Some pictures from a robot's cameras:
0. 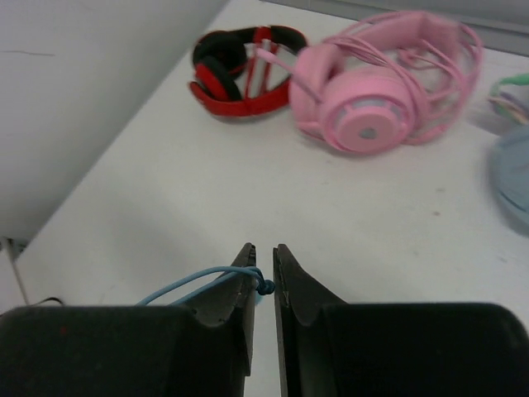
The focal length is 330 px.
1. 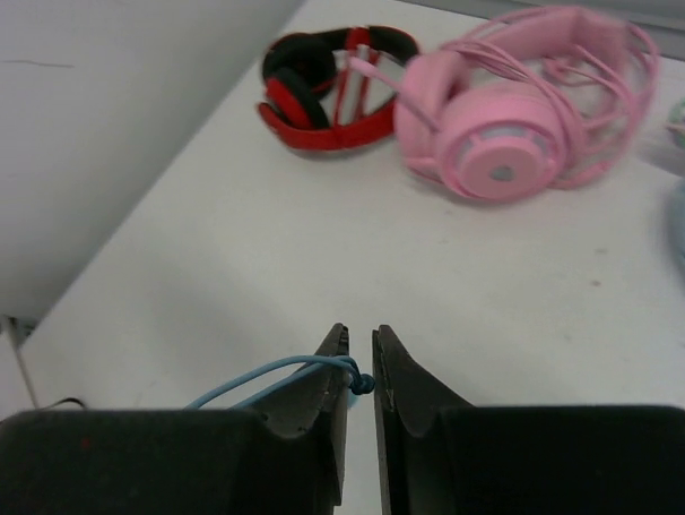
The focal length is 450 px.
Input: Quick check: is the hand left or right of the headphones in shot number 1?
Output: Left.
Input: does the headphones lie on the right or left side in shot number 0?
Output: Right.
